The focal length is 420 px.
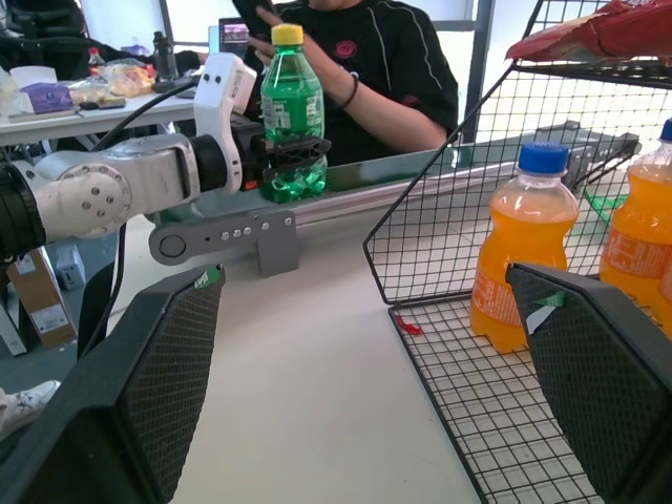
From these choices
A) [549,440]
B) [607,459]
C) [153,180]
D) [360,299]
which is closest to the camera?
[607,459]

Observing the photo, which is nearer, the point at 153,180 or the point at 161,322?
the point at 161,322

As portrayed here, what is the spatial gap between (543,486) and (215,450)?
0.195 m

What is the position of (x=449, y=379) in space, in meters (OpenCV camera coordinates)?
(0.088, 0.094, 0.304)

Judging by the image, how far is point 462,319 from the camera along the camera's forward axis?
36.3 centimetres

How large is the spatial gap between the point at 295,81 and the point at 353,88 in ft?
1.169

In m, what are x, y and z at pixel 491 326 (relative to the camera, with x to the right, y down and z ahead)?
(0.123, 0.057, 0.315)

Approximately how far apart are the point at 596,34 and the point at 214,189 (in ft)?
1.074

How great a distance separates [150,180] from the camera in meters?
0.321

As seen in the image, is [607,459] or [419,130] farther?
[419,130]

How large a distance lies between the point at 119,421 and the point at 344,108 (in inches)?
29.66

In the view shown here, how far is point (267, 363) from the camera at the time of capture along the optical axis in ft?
1.068

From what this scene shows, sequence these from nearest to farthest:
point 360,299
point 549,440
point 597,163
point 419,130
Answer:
point 549,440 < point 360,299 < point 597,163 < point 419,130

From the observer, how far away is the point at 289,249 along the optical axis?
0.432 meters

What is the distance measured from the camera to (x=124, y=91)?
4.341ft

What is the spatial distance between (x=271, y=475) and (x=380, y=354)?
125mm

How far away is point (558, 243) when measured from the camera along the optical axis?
0.277m

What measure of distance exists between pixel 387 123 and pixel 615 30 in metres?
0.585

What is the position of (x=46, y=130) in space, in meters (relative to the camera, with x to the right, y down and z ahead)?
(-0.718, -0.306, 1.031)

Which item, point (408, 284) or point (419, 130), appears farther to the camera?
point (419, 130)

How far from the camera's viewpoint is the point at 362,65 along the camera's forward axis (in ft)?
2.686

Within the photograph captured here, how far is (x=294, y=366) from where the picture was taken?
32.2cm

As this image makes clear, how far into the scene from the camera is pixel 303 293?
40.8cm
